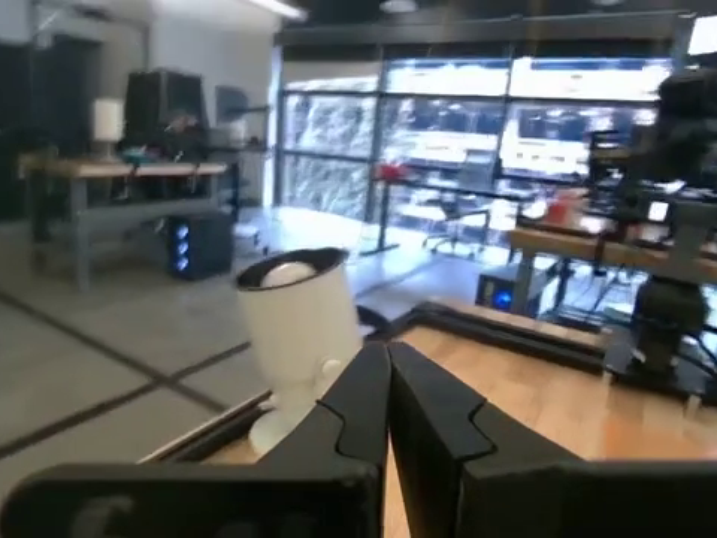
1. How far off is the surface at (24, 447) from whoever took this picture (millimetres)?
Approx. 1672 mm
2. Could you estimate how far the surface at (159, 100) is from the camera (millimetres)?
Approx. 3820 mm
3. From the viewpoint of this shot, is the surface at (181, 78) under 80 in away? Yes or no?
No
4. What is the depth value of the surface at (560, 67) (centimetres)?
Approx. 398 cm
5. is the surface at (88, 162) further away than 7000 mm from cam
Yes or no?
No
